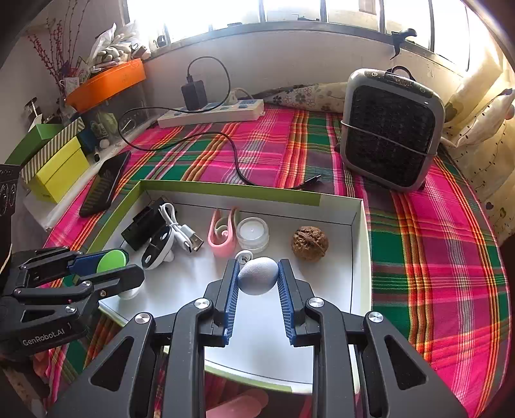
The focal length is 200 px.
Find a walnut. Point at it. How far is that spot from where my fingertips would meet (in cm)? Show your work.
Where the fingertips would meet: at (257, 270), depth ≈ 12.9 cm
Walnut: at (309, 246), depth ≈ 14.4 cm
Forward = object depth - fingertip depth = 14.4 - 12.9 = 1.5 cm
Right of the fingertips ≈ 3.9 cm
Down from the fingertips ≈ -1.4 cm
Straight-line distance = √(forward² + right² + down²) = √(1.5² + 3.9² + (-1.4)²) = 4.4 cm
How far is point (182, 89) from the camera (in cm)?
35.4
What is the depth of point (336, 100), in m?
0.33
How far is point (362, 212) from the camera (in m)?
0.14
